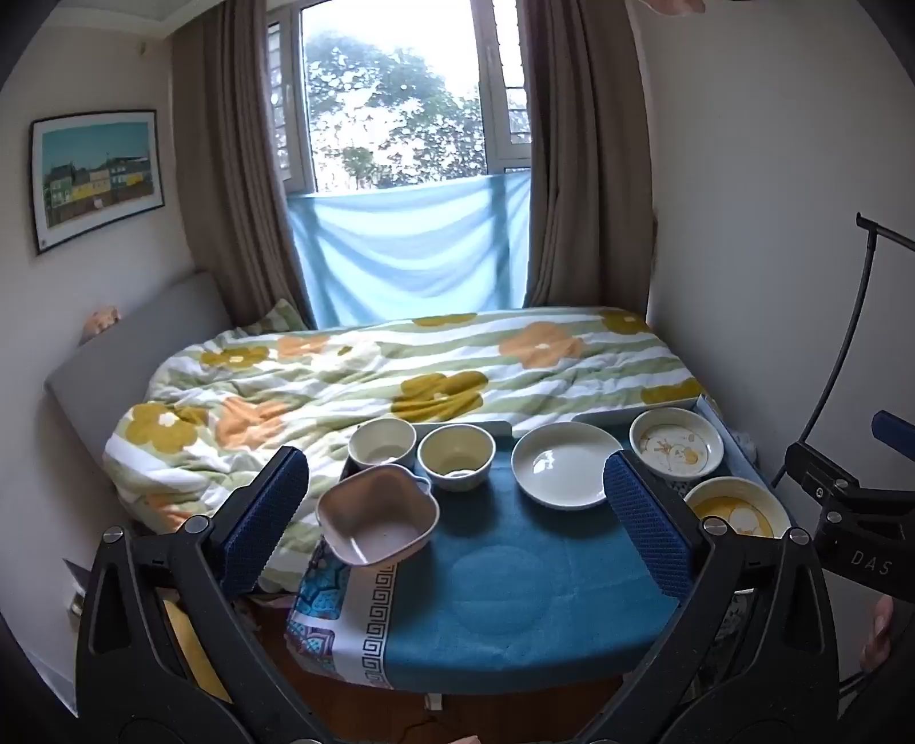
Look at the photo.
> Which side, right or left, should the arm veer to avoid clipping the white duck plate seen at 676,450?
left
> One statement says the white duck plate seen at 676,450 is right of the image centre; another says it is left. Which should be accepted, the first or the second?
the first
